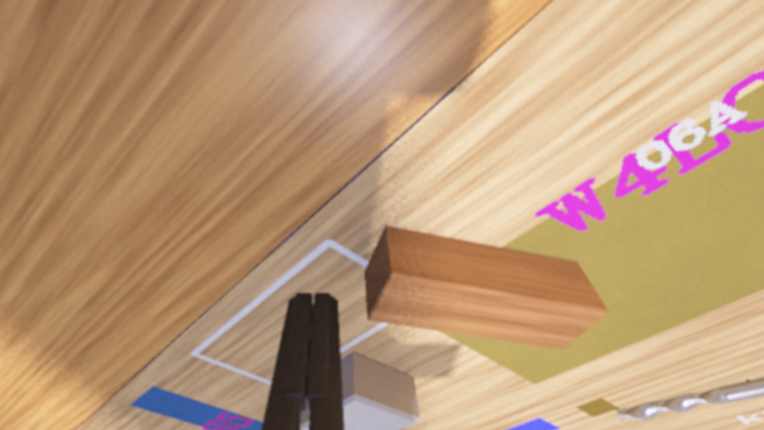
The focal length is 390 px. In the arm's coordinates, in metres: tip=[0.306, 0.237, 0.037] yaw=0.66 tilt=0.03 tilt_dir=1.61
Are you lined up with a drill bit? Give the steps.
Drill bit: pixel (706, 396)
Going straight down, the gripper lands at: (315, 271)
Error right in the picture ≈ 0.170 m
Error up in the picture ≈ -0.084 m
Picture right, in the arm's axes = (cos(yaw), sin(yaw)) = (cos(0.66), sin(0.66)) = (0.790, 0.613)
Picture up, in the arm's axes = (-sin(yaw), cos(yaw)) = (-0.613, 0.790)
Move = error right · picture right + error up · picture up = 0.170 · (0.790, 0.613) + (-0.084) · (-0.613, 0.790) = (0.186, 0.038) m
New position = tip + move = (0.306, 0.237) + (0.186, 0.038) = (0.492, 0.275) m
Length of the move = √(0.186² + 0.038²) = 0.190 m
Lined up (within 0.02 m)? 0.190 ≥ 0.02, so no
